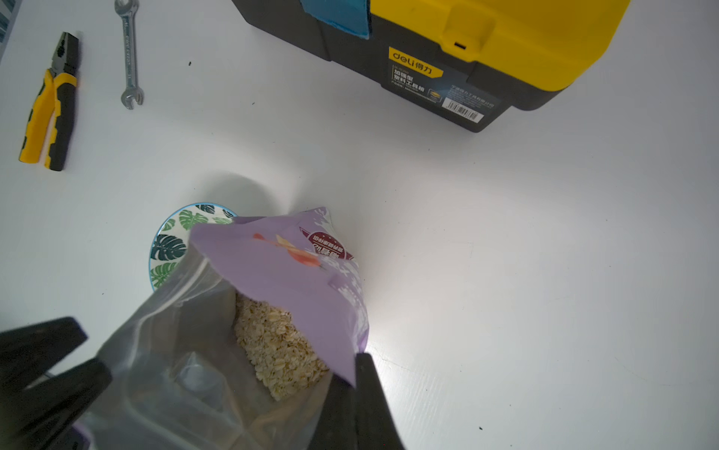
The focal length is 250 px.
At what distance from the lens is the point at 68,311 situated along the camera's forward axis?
34.4 cm

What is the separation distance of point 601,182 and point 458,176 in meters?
0.158

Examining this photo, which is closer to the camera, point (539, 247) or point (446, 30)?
point (446, 30)

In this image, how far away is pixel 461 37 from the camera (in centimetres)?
16.8

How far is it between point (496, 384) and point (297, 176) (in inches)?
12.94

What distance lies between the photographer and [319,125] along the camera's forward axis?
320 millimetres

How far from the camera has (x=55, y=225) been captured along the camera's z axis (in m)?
0.351

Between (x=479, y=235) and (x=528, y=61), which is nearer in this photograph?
(x=528, y=61)

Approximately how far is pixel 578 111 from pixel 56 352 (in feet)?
1.491

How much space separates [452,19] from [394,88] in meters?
0.133

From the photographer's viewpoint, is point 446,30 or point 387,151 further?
point 387,151

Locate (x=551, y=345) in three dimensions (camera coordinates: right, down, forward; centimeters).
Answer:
(22.4, 13.1, 28.4)

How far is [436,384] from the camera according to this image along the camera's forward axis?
295mm

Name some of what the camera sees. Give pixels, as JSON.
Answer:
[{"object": "pouch", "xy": [281, 273]}]

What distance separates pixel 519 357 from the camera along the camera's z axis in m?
0.287

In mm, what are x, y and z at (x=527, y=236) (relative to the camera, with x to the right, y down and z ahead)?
(201, 16, 291)

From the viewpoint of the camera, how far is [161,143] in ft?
1.118

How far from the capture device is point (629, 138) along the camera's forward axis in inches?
11.21
